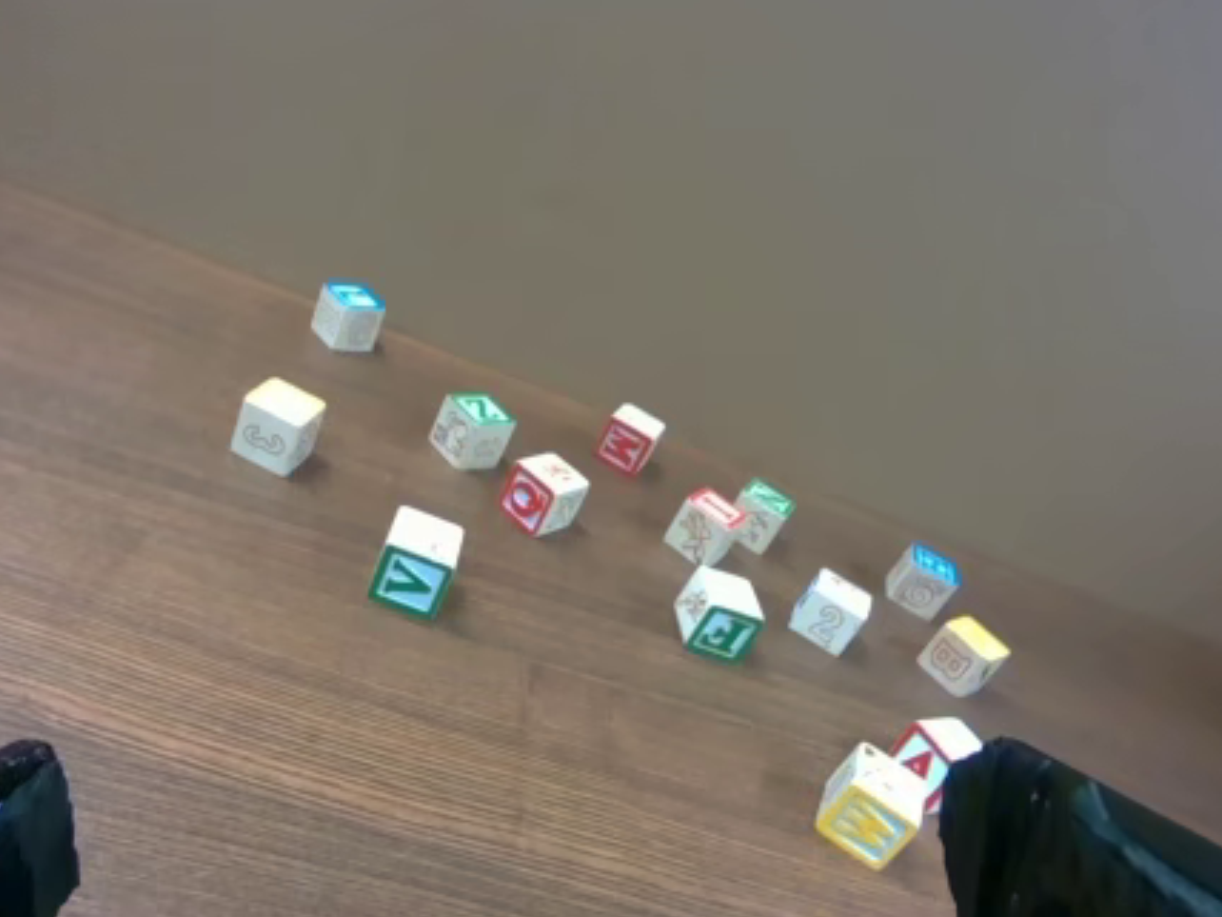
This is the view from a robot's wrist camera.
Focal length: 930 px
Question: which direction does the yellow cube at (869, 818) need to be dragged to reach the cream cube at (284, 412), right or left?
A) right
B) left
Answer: B

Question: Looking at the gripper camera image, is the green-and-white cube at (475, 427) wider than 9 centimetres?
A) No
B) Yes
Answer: A

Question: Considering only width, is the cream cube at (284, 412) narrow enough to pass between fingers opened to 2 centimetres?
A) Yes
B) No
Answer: B

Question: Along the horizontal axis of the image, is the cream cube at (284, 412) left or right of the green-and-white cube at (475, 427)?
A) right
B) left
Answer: B

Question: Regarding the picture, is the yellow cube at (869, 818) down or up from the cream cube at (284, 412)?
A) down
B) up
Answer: A

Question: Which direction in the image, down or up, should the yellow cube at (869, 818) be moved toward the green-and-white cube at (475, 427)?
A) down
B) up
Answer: B

